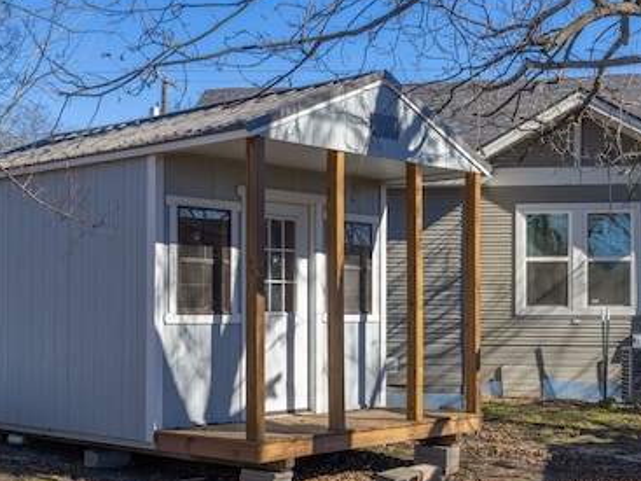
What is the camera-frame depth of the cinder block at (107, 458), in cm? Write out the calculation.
Edge pixels: (83, 457), (130, 461)
True size parallel to the image plane ≈ 41.0 cm
Size in the image = sqrt((130 - 83)^2 + (461 - 457)^2) = 47 px
Focal length ≈ 1030 px
Depth = focal length * true size / size in the image = 1030 * 41.0 / 47 = 898.5 cm
